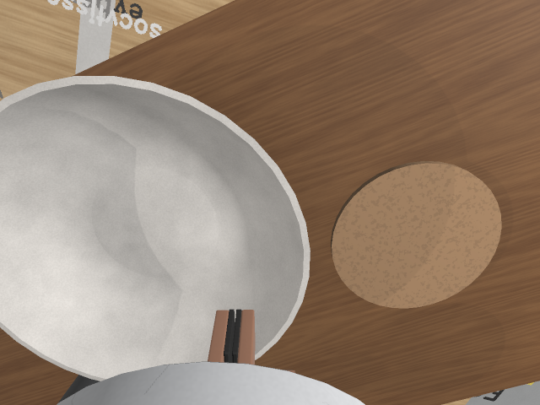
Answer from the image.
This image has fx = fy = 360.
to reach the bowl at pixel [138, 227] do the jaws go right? No.
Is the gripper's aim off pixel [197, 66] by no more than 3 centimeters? No.
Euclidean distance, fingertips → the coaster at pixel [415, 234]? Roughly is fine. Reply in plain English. Around 13 centimeters, I'd say.
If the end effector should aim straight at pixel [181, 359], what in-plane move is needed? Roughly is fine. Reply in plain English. Correction is 4 centimeters left and 9 centimeters down.
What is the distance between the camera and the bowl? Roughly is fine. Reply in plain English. The depth is 21 centimeters.
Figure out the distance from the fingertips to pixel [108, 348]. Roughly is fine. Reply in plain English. roughly 13 centimeters
